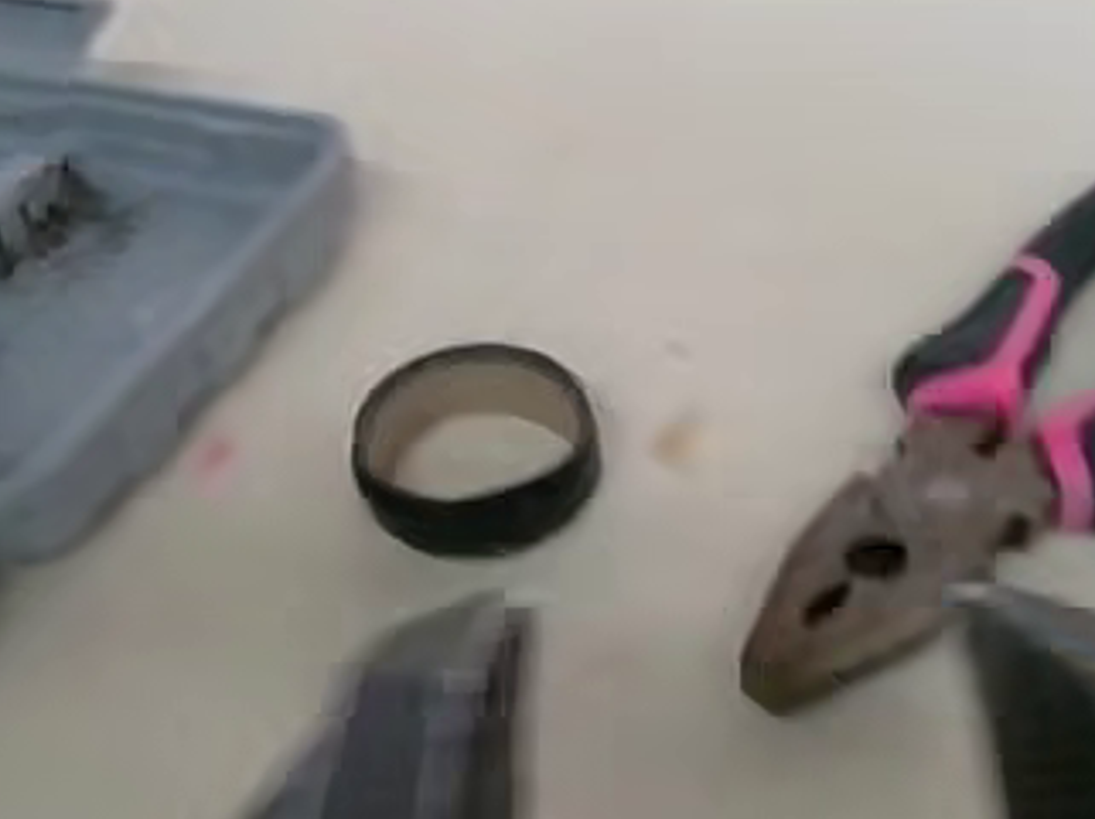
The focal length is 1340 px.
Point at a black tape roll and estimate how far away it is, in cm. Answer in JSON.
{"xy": [482, 380], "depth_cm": 24.4}
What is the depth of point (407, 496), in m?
0.22
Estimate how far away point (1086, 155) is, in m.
0.27
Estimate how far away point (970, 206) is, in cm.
26.4
